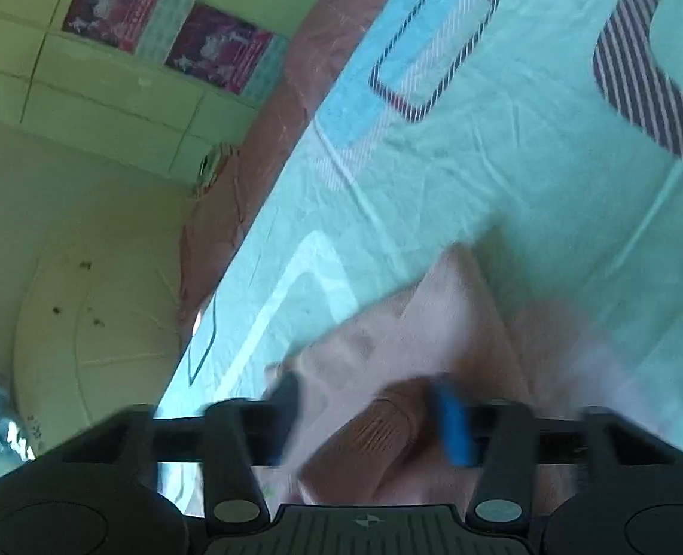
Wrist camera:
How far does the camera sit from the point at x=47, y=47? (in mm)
Approx. 1730 mm.
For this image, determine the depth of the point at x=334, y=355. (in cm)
Approx. 23.8 cm.
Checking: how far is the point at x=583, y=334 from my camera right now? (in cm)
Approx. 14.0 cm.
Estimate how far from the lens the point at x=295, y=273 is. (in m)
Approx. 0.344 m.
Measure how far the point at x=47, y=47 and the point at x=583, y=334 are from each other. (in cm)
Approx. 258.6 cm.
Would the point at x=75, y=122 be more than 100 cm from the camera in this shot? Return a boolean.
True
